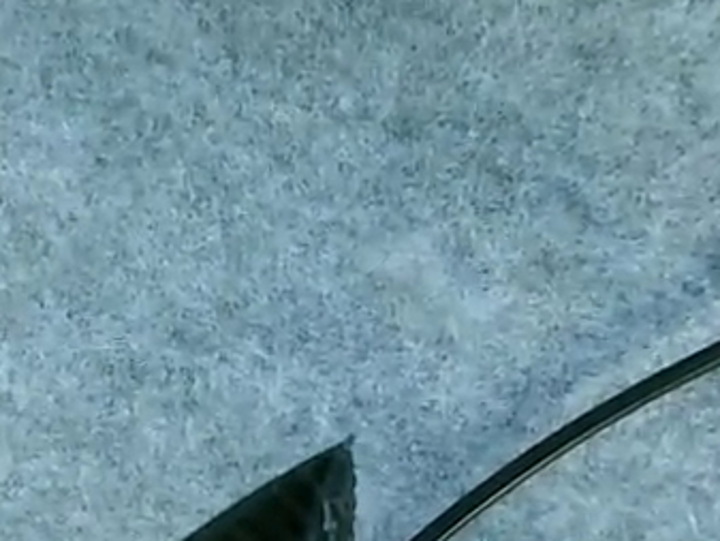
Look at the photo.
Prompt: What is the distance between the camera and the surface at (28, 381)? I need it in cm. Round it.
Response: Close to 19 cm.

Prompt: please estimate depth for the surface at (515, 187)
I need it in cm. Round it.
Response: 16 cm or so.

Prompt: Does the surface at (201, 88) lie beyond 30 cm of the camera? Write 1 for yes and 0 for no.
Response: 0

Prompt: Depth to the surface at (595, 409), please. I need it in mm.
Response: 159 mm from the camera.

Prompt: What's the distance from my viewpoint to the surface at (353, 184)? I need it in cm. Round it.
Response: Approximately 17 cm.

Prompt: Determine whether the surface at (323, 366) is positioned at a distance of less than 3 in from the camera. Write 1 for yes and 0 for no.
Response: 0

